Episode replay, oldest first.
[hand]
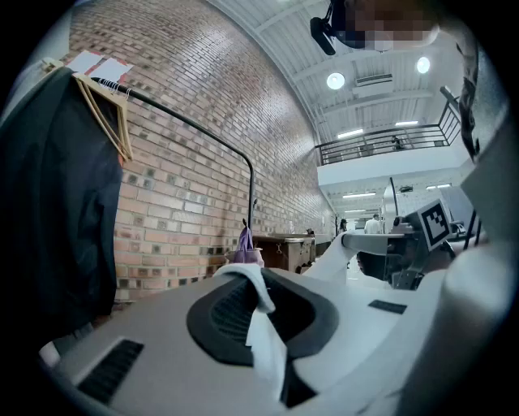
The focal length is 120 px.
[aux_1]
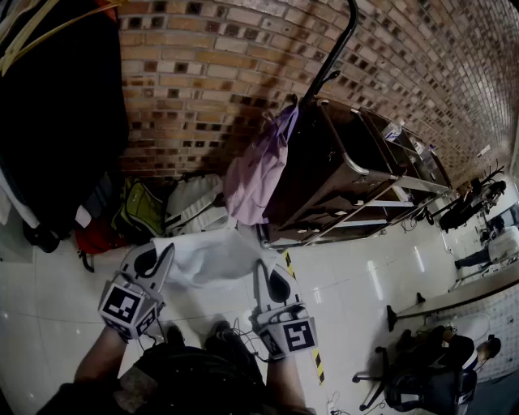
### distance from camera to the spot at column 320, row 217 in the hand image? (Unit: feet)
11 ft

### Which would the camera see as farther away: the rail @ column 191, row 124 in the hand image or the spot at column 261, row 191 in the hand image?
the spot at column 261, row 191 in the hand image

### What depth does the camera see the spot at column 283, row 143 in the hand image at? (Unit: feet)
6 ft

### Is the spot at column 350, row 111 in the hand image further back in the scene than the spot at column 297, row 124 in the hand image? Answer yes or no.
yes

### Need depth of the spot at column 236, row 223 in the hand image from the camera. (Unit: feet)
3 ft

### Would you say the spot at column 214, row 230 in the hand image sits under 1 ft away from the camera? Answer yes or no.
no

